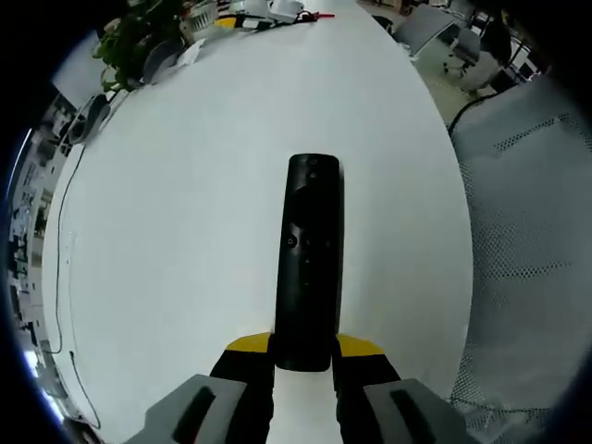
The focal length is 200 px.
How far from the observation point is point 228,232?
0.137 meters

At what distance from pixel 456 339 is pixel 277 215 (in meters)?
0.179

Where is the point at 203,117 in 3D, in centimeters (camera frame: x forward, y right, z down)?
(16.9, -11.6, -13.5)

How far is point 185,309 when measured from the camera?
0.412 feet

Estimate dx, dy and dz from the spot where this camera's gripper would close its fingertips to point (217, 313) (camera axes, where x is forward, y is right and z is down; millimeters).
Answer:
(0, -61, 6)

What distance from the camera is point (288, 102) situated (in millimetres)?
165

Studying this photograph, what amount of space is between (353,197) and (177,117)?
23.7 cm

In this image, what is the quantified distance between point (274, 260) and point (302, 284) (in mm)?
33

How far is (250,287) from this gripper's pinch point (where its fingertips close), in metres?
0.039

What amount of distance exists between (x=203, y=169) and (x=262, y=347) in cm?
15.1

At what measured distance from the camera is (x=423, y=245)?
128 mm

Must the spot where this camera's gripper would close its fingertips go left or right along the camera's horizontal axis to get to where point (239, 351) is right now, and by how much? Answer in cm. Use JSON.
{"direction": "left", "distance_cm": 3.0}

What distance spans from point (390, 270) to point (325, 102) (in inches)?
6.60

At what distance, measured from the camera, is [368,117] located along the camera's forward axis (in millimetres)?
156

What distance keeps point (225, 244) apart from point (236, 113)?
0.138 m

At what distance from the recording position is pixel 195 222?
0.461 ft

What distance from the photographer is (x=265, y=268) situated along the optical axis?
0.427ft

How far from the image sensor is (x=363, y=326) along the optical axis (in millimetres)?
118

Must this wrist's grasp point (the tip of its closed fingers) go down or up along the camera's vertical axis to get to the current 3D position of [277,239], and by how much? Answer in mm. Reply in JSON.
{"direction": "up", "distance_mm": 48}

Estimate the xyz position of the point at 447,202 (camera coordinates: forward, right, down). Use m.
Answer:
(0.134, 0.122, -0.029)

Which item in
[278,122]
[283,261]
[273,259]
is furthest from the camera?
[278,122]

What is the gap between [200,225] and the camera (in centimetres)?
14.0

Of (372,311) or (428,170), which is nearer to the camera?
(372,311)

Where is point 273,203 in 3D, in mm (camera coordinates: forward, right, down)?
(140, -23, -23)

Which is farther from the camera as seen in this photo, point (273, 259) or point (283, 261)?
point (273, 259)

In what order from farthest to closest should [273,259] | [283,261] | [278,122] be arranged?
[278,122] → [273,259] → [283,261]

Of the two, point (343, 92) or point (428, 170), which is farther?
point (343, 92)
